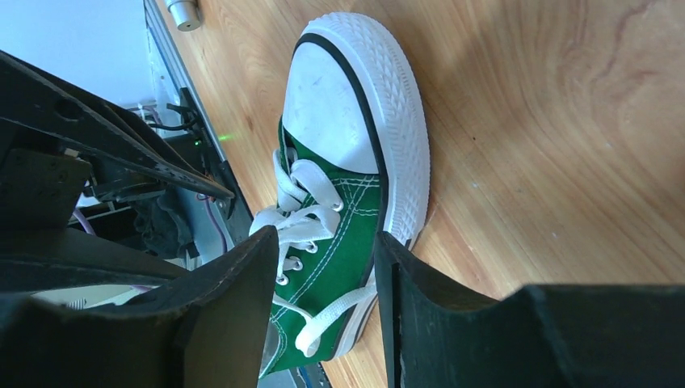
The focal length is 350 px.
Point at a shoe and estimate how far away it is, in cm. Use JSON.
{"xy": [350, 158], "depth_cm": 14.9}
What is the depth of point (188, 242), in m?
0.87
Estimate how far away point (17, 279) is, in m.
0.14
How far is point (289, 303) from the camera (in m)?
0.21
